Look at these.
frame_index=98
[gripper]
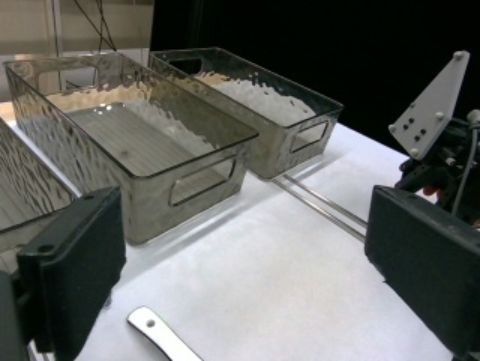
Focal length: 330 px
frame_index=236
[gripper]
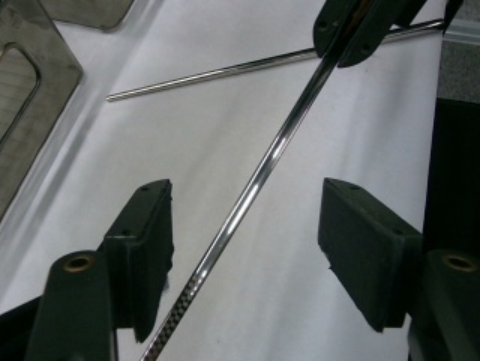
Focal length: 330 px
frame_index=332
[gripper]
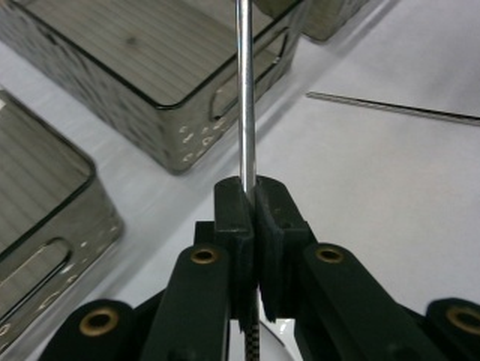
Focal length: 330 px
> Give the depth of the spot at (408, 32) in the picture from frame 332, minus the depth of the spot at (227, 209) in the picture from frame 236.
5.3 inches.
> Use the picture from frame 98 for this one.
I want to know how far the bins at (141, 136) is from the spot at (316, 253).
10.4 inches.
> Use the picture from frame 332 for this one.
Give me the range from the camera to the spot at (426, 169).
10.0 inches.
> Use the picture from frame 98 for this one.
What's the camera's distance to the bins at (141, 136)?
16.8 inches.
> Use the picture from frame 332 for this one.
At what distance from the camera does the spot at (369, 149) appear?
10.2 inches.
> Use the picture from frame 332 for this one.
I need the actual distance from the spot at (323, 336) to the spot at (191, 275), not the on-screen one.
1.1 inches.
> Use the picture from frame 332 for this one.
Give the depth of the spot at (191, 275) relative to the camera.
2.5 inches.
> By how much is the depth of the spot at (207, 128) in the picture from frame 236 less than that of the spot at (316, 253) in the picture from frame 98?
4.5 inches.
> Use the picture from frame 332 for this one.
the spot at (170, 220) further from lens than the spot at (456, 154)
Nope.
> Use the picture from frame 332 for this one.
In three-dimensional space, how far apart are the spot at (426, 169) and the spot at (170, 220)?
7.7 inches.
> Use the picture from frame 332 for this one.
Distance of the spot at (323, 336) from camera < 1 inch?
Nope.
